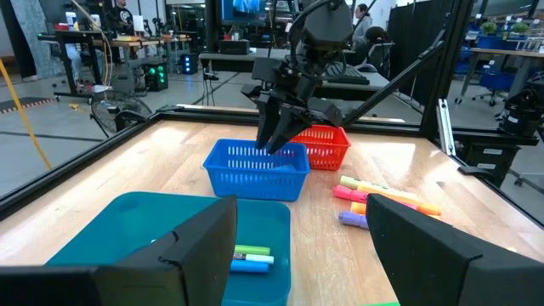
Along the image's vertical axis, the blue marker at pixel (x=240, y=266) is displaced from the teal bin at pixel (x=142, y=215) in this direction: down.
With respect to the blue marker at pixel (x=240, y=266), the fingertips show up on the right side of the frame.
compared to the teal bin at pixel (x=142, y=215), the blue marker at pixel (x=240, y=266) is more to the right in this shot.
